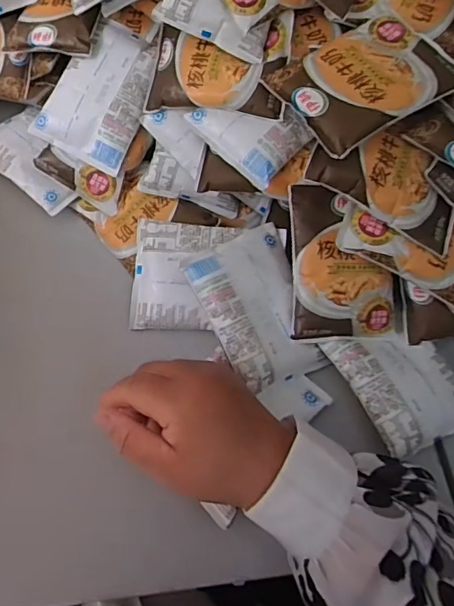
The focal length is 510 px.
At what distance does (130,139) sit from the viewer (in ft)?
1.500

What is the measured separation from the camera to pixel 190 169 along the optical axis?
45.5 centimetres

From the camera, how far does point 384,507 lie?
33.9 cm

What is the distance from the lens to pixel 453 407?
0.428 meters

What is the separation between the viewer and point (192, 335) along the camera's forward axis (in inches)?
17.71

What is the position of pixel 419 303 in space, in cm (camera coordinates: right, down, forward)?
(15.9, -0.2, 43.6)

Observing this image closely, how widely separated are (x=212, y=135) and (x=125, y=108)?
95 millimetres

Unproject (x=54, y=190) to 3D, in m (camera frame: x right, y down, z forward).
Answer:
(-0.169, -0.111, 0.483)

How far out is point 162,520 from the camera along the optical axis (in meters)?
0.423

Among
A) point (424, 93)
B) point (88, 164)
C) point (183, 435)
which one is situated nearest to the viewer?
point (183, 435)

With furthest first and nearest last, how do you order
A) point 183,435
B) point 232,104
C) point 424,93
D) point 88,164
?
1. point 88,164
2. point 232,104
3. point 424,93
4. point 183,435

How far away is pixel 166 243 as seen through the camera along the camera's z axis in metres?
0.449

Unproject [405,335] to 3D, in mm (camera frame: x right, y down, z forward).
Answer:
(150, 25, 446)

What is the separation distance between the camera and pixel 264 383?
0.418m

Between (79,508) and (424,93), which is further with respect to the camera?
(79,508)

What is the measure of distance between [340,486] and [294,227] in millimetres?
192

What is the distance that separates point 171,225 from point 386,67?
218mm

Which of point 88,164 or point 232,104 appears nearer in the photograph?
point 232,104

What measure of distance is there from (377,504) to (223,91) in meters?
0.322

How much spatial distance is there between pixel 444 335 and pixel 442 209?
10.9 centimetres

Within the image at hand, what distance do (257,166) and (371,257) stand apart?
0.382 feet

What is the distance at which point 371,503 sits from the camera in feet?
1.119
